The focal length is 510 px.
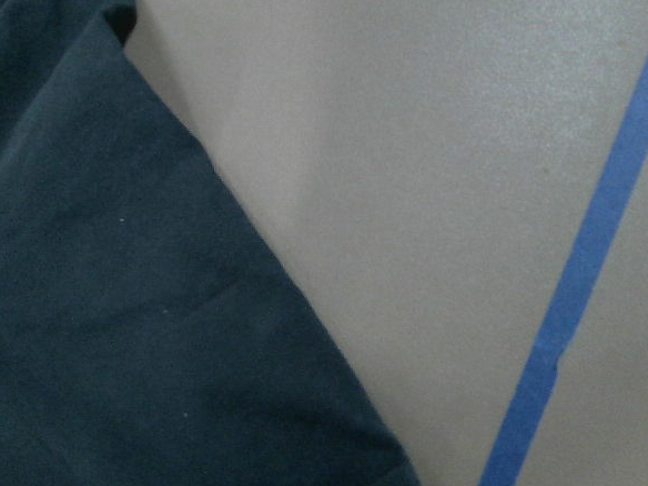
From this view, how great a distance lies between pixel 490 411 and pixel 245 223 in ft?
0.32

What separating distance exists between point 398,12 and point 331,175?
0.184 feet

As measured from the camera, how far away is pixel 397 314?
0.527ft

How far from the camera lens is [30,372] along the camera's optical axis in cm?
17.5

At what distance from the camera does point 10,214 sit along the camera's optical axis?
176 mm

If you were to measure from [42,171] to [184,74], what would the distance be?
2.29 inches

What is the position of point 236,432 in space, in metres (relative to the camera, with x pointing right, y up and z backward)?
(-0.028, -0.060, -0.164)

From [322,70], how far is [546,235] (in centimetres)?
8.7

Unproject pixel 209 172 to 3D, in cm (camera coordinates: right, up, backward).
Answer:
(-3.8, 2.3, -16.9)

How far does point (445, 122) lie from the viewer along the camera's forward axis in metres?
0.16

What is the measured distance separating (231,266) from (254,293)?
0.01 m

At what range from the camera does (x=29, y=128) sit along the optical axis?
176 millimetres

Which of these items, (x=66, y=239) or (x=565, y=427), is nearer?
(x=565, y=427)

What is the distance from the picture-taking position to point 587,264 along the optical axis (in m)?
0.15

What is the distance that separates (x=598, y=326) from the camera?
5.97 inches

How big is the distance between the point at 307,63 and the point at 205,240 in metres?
0.07

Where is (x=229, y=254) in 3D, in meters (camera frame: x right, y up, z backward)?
(-0.031, -0.004, -0.167)

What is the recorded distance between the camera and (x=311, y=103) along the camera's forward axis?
6.55 inches

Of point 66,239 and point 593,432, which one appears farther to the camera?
point 66,239

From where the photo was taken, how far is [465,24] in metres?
0.16

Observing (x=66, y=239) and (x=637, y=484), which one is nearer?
(x=637, y=484)
